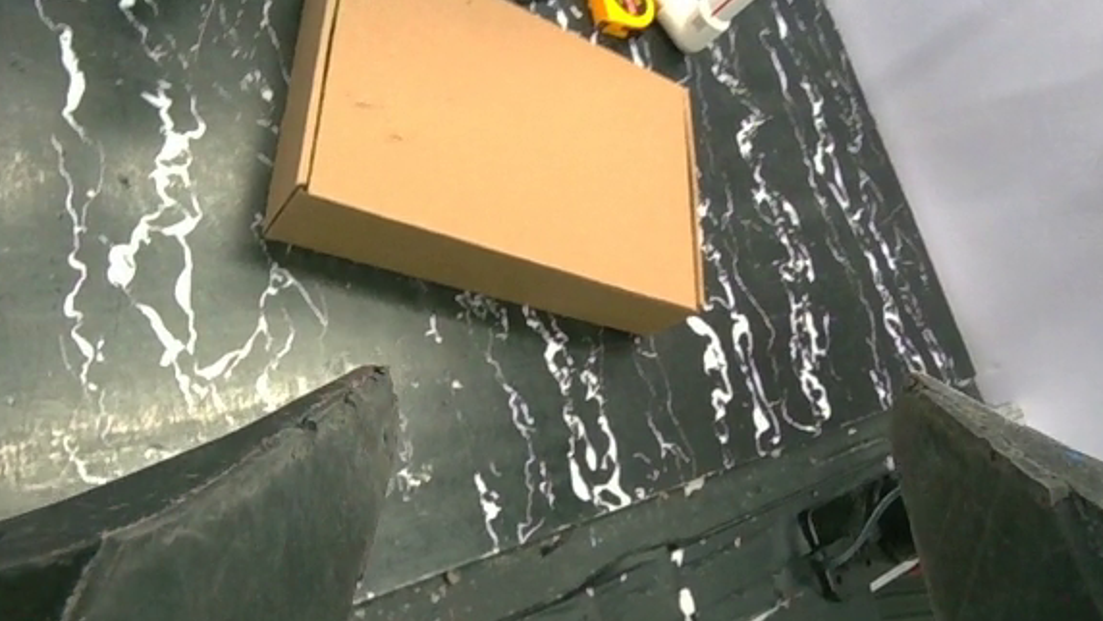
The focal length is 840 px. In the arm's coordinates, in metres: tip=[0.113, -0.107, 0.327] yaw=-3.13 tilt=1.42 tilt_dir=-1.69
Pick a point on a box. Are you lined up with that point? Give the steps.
Box: at (484, 170)
Going straight down, the gripper lands at: (186, 587)
Gap right in the image ≈ 0.086 m
Gap up in the image ≈ 0.227 m
Image right, in the arm's axes = (cos(yaw), sin(yaw)) = (cos(-3.13), sin(-3.13)) = (-1.000, -0.012)
Image up, in the arm's axes = (-sin(yaw), cos(yaw)) = (0.012, -1.000)
Move = gap right × image right + gap up × image up = 0.086 × (-1.000, -0.012) + 0.227 × (0.012, -1.000) = (-0.083, -0.228) m
New position = tip + move = (0.113, -0.107) + (-0.083, -0.228) = (0.030, -0.335) m
Distance to move = √((-0.083)² + (-0.228)²) = 0.243 m
Lined up (within 0.02 m)? 0.243 ≥ 0.02, so no
